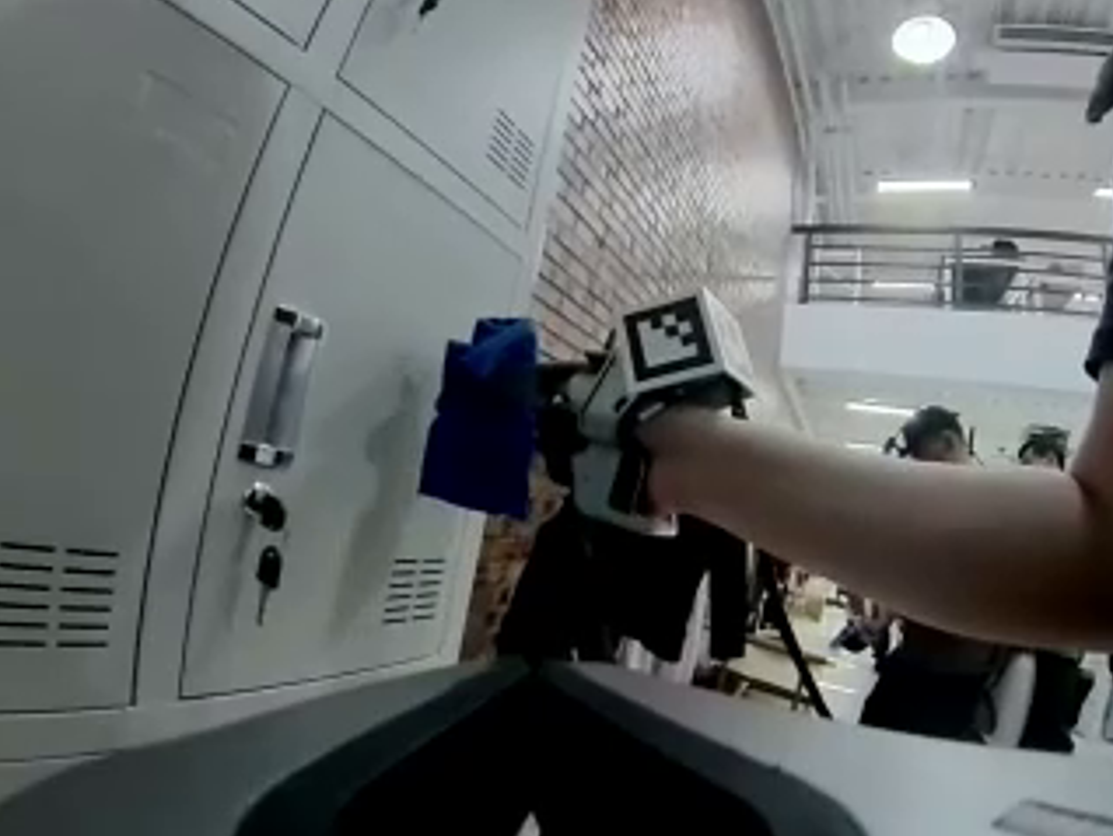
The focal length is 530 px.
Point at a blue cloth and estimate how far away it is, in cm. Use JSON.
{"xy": [477, 414], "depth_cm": 41.8}
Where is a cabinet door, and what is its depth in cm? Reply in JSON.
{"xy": [355, 400], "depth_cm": 39.2}
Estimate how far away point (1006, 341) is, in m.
3.569
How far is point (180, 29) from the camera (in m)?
0.242
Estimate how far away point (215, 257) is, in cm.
28.9
